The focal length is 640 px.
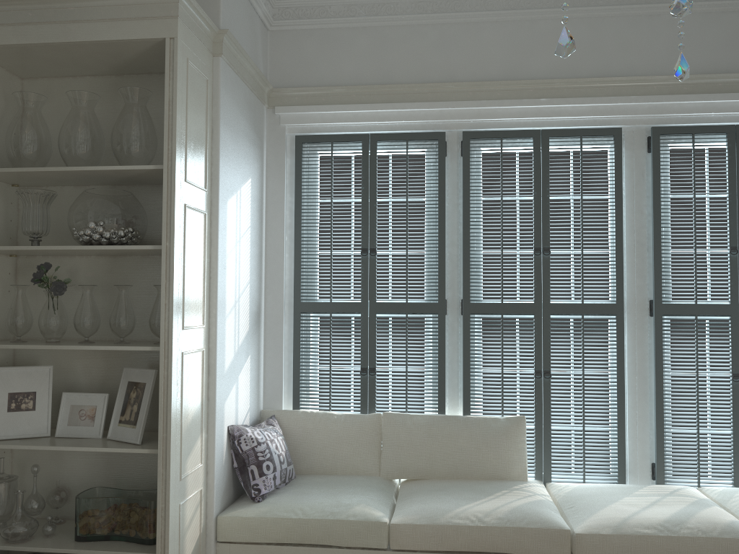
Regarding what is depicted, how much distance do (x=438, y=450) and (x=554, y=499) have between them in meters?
0.62

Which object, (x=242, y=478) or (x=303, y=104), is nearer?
(x=242, y=478)

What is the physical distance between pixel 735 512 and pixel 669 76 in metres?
2.23

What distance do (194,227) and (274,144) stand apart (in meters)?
1.16

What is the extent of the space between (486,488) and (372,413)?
2.42ft

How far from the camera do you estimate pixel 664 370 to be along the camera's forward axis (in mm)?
3434

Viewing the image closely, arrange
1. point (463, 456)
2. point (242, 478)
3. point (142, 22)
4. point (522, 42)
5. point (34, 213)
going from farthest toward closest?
point (522, 42) > point (463, 456) > point (242, 478) > point (34, 213) > point (142, 22)

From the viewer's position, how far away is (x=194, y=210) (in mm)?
2728

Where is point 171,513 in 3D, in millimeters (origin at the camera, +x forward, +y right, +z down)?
(2495, -772, 924)

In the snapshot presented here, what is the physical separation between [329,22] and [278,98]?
522 mm

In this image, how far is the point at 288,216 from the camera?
374cm

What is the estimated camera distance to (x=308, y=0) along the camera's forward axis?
12.1ft

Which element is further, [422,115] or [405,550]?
[422,115]

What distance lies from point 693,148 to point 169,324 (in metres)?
2.84

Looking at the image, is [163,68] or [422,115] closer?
[163,68]

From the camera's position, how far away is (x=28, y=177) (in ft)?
9.12

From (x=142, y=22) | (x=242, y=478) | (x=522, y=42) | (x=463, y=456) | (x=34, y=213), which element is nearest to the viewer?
(x=142, y=22)

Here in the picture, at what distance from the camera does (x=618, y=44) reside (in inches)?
139

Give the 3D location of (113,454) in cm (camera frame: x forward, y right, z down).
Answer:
(291, -116, 81)

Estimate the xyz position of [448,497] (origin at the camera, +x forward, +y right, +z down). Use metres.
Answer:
(3.07, 0.38, 1.06)

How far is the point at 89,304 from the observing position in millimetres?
2765

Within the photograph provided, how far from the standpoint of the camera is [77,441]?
2.69 metres

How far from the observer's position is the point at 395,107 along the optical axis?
3.63 m
